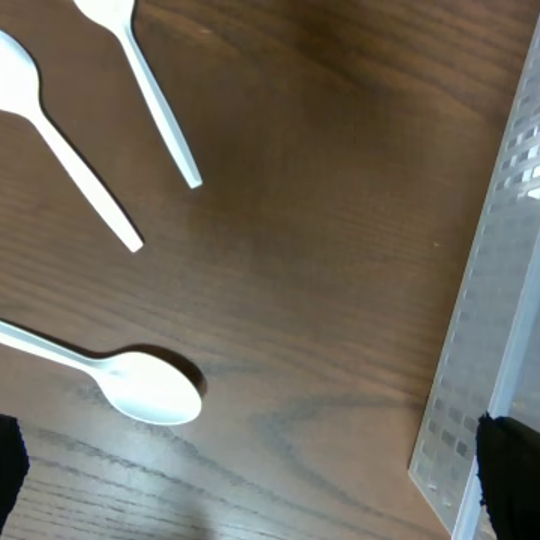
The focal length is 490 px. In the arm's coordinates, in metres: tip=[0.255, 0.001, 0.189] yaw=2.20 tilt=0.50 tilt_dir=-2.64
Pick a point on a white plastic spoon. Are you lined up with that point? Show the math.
White plastic spoon: at (149, 390)
Where the gripper would land: (220, 338)
Gap right in the picture: about -0.042 m
Gap up in the picture: about -0.030 m
Picture right, in the arm's axes = (cos(yaw), sin(yaw)) = (cos(2.20), sin(2.20)) = (-0.589, 0.808)
Picture up, in the arm's axes = (-sin(yaw), cos(yaw)) = (-0.808, -0.589)
Move = gap right * picture right + gap up * picture up = -0.042 * (-0.589, 0.808) + (-0.030) * (-0.808, -0.589) = (0.049, -0.016) m
New position = tip + move = (0.255, 0.001) + (0.049, -0.016) = (0.304, -0.015) m
Length of the move = sqrt(0.049^2 + (-0.016)^2) = 0.052 m
Lined up (within 0.02 m)? 0.052 >= 0.02, so no
